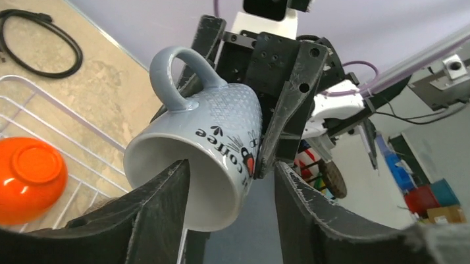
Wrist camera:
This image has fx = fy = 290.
What is the current distance between the fingertips and the dish rack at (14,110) in inches? Use a full sentence. -> Right now, the dish rack is 17.5 inches from the gripper tips.
How far is the orange bowl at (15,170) from my fingertips in inches? Use a full sentence. -> Measured from the fingertips, the orange bowl is 11.9 inches away.
